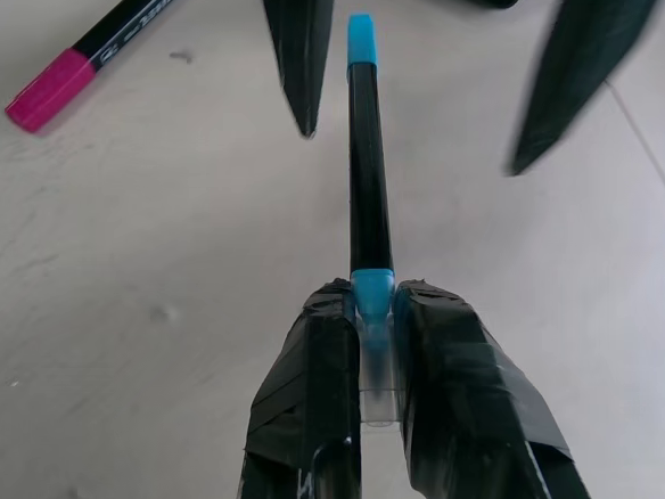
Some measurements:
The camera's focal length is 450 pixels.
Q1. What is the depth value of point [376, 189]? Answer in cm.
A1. 11.0cm

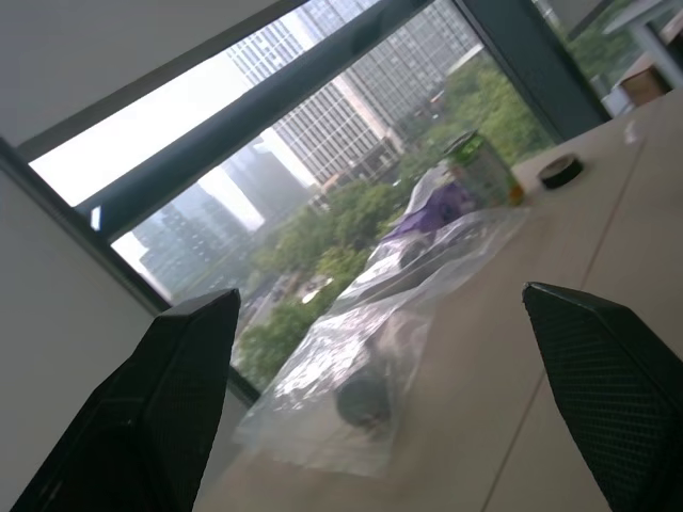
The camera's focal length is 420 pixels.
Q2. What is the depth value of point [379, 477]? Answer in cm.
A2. 30.1cm

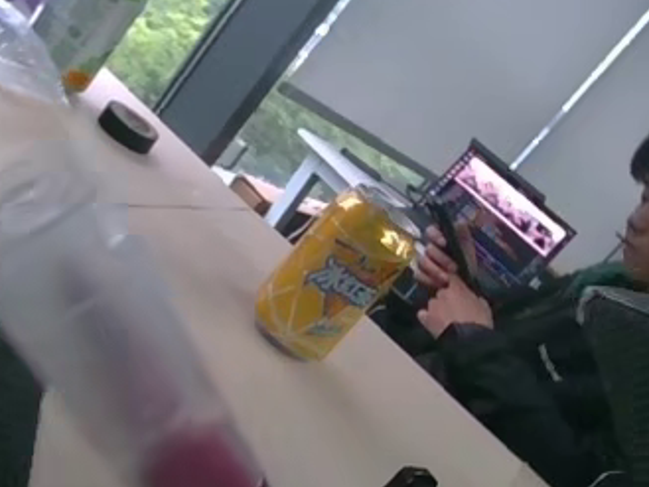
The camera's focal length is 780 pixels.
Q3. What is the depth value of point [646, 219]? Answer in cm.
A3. 113.2cm

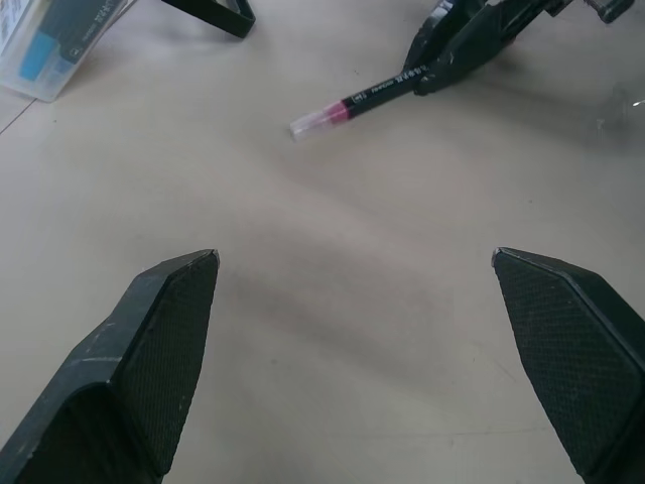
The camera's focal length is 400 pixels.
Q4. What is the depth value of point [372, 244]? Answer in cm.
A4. 18.3cm

